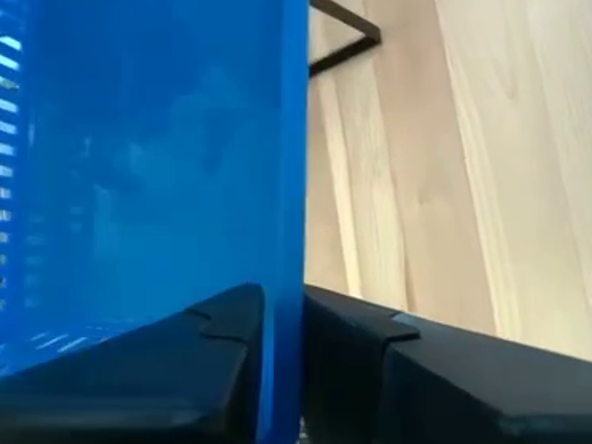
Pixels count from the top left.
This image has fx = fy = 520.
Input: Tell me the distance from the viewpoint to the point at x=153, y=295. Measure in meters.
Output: Somewhere near 0.163 meters.
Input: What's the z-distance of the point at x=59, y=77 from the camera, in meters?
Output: That's 0.166 meters.
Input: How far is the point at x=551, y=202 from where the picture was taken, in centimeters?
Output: Approximately 29.8 centimeters.
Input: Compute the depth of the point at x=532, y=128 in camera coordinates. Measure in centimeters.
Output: Roughly 30.5 centimeters from the viewpoint.
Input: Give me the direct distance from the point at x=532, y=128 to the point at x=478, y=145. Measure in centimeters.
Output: Best guess: 3.0 centimeters.
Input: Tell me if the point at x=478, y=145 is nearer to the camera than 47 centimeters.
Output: yes
